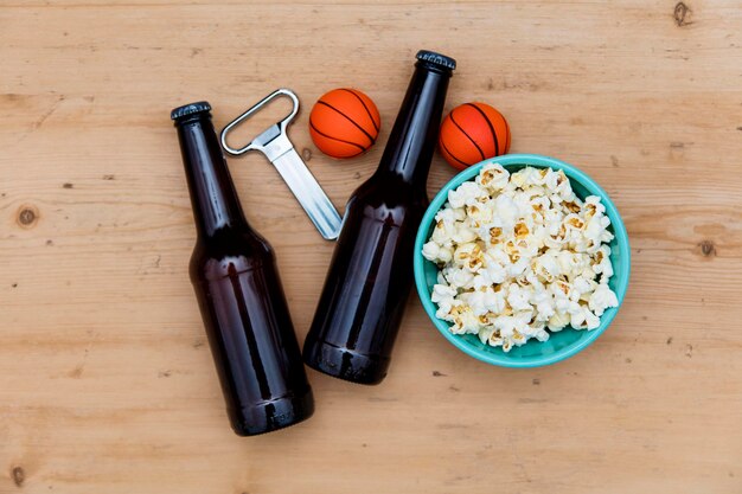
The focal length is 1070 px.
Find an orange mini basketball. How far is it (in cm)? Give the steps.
Position in the image: (344, 123)
Edge pixels: (311, 135), (378, 110)
Apparent size = sqrt((378 - 311)^2 + (135 - 110)^2) = 72 px
Actual size: about 4.9 cm
Distance = focal length * actual size / apparent size = 1070 * 4.9 / 72 = 72.8 cm
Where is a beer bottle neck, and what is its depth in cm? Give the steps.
Position in the image: (208, 177)
Edge pixels: (191, 115), (222, 229)
Apparent size = sqrt((222 - 191)^2 + (229 - 115)^2) = 118 px
Actual size: about 7.8 cm
Distance = focal length * actual size / apparent size = 1070 * 7.8 / 118 = 70.7 cm
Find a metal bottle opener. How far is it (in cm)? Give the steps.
Position in the image: (289, 165)
Edge pixels: (250, 108), (337, 237)
Apparent size = sqrt((337 - 250)^2 + (237 - 108)^2) = 156 px
Actual size: about 11.0 cm
Distance = focal length * actual size / apparent size = 1070 * 11.0 / 156 = 75.4 cm
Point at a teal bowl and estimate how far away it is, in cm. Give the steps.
Position in the image: (558, 339)
Edge pixels: (480, 358), (580, 171)
Apparent size = sqrt((580 - 480)^2 + (358 - 171)^2) = 212 px
Actual size: about 14.0 cm
Distance = focal length * actual size / apparent size = 1070 * 14.0 / 212 = 70.7 cm
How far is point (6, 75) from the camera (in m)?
0.776
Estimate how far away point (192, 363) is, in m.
0.772
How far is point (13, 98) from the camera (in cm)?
77.6
